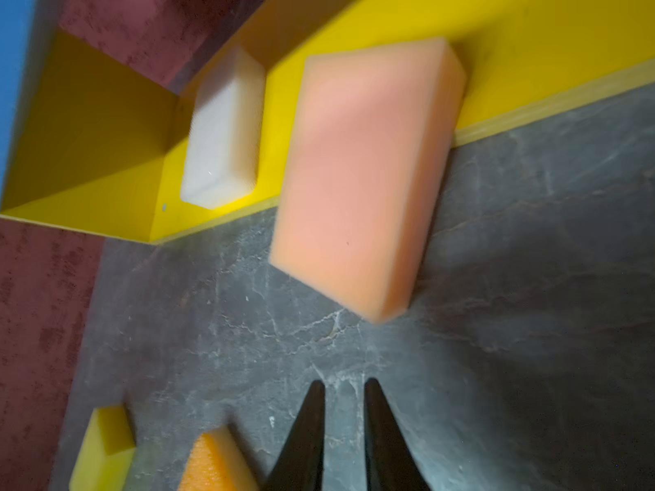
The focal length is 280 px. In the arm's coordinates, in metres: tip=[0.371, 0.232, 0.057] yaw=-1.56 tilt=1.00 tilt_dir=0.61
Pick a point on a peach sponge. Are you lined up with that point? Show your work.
Peach sponge: pixel (365, 174)
Going straight down, the gripper lands at: (398, 378)
Gap right in the picture ≈ 0.012 m (as if seen from straight overhead; perspective puts the point's pixel left of the landing spot)
Gap up in the picture ≈ 0.077 m
Picture right, in the arm's axes = (cos(yaw), sin(yaw)) = (cos(-1.56), sin(-1.56)) = (0.011, -1.000)
Picture up, in the arm's axes = (-sin(yaw), cos(yaw)) = (1.000, 0.011)
Move = gap right · picture right + gap up · picture up = 0.012 · (0.011, -1.000) + 0.077 · (1.000, 0.011) = (0.077, -0.011) m
Target = tip + move = (0.371, 0.232) + (0.077, -0.011) = (0.448, 0.221) m
Length of the move = √(0.077² + (-0.011)²) = 0.078 m
Lined up (within 0.02 m)? 0.078 ≥ 0.02, so no
